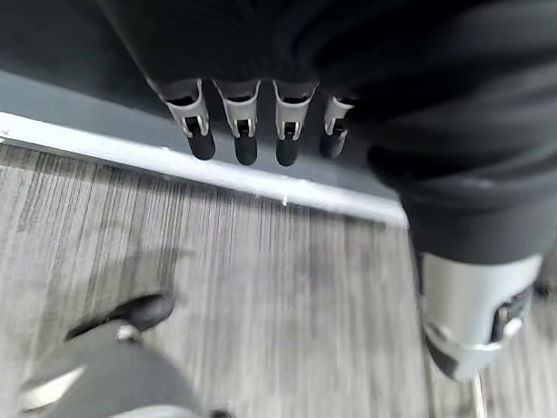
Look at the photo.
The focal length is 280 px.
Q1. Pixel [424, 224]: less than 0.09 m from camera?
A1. yes

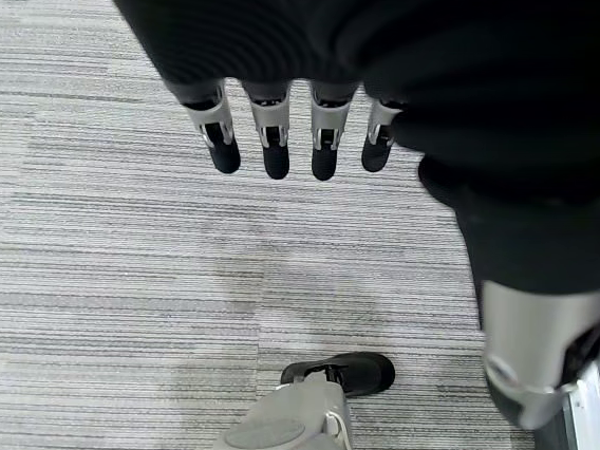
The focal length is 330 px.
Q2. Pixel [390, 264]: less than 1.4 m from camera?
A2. yes

